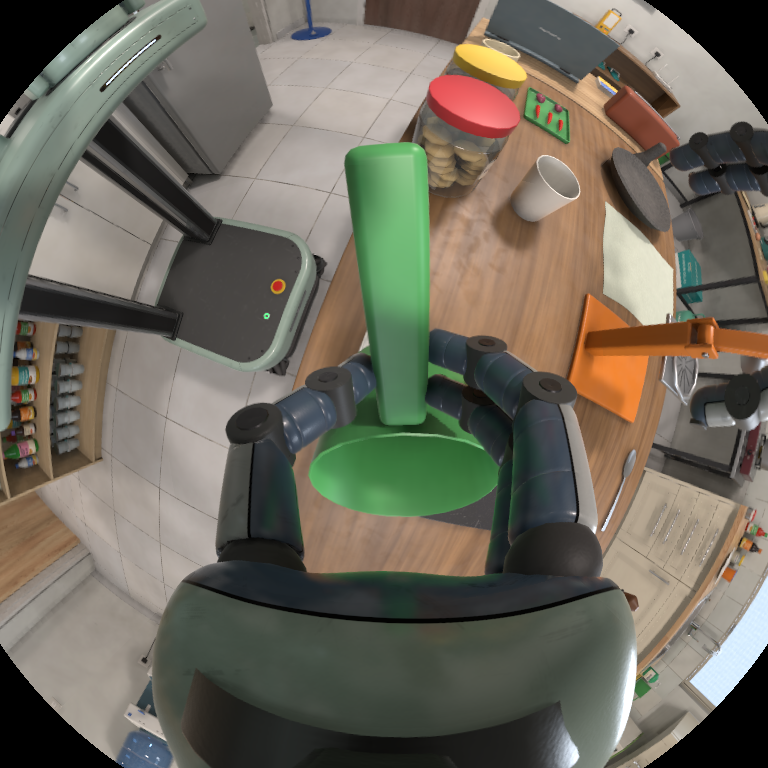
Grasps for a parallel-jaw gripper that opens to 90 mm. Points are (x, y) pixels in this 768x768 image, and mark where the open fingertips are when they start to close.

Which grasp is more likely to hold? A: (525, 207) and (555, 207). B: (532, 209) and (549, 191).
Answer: B

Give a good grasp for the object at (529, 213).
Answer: [[520, 169], [556, 215]]

